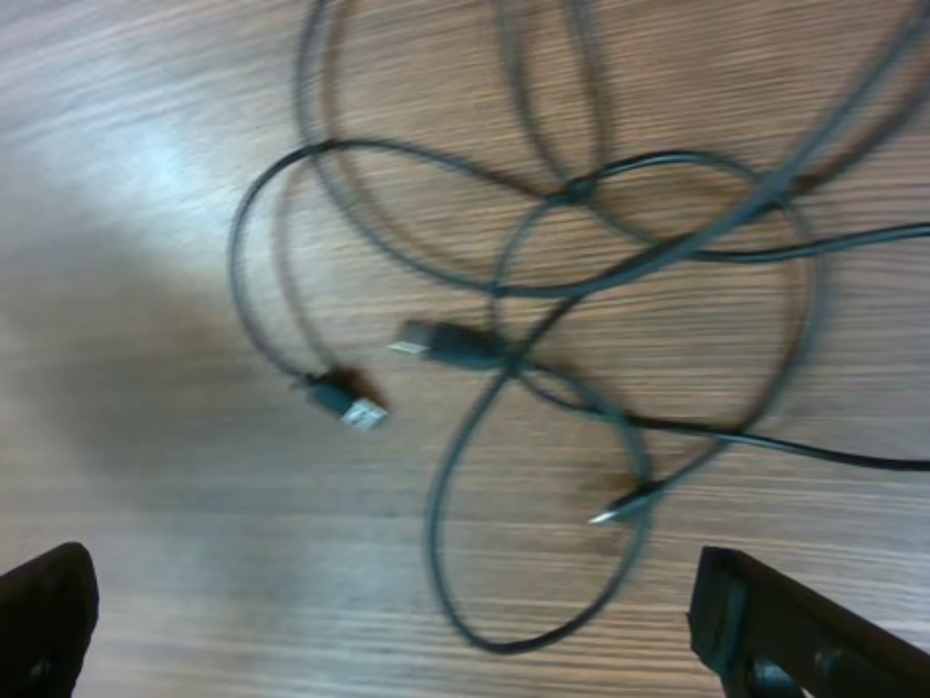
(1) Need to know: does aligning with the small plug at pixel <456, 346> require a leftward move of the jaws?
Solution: Nope
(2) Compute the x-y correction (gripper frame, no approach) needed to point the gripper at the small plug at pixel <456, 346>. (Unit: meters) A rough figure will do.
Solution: Right 0.02 m, then down 0.03 m
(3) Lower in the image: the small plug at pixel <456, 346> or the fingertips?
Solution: The fingertips
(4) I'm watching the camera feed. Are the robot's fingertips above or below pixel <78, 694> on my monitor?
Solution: Above
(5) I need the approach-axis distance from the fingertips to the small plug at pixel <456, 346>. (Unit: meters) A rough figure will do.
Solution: About 0.15 m
